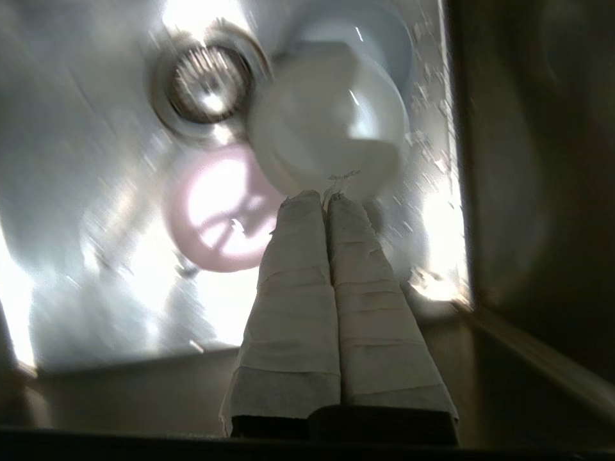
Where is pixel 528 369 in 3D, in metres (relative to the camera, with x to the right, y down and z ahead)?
(0.173, 0.109, 0.333)

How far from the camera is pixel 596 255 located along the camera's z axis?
0.293 metres

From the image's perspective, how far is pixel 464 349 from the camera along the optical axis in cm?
38.4

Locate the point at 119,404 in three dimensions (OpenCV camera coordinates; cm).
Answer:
(-16.2, 15.0, 34.3)

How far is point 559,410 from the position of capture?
28.8 cm

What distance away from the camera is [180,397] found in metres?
0.349

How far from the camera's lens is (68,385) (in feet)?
1.223

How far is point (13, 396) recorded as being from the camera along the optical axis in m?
0.366

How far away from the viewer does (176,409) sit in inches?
13.37

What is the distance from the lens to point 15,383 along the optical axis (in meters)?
0.383
